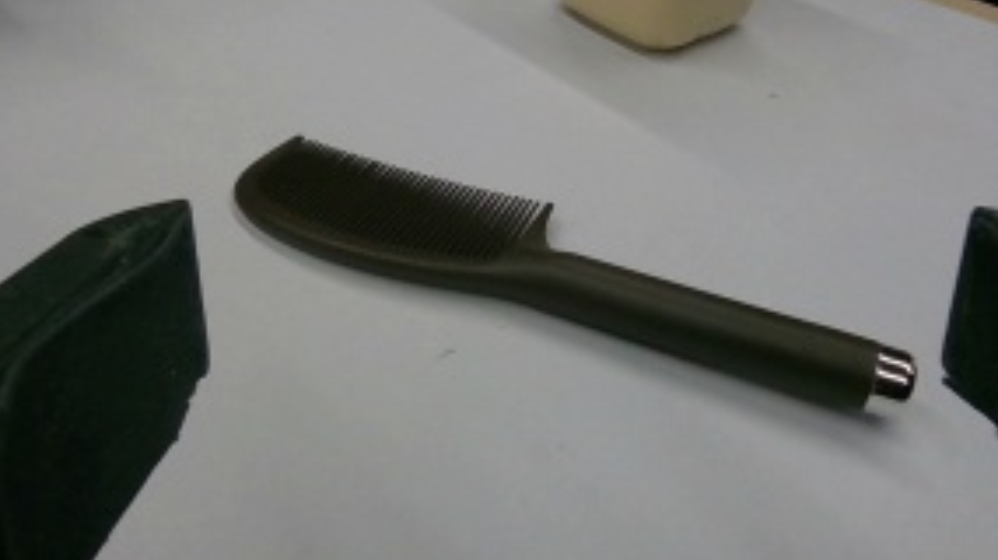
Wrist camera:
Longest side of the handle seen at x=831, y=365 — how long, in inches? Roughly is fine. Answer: 4 in.
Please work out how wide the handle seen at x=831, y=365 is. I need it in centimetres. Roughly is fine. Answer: 2 cm.
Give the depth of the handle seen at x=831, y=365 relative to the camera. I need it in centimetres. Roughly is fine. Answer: 20 cm.
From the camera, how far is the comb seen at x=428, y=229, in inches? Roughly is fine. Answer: 9 in.
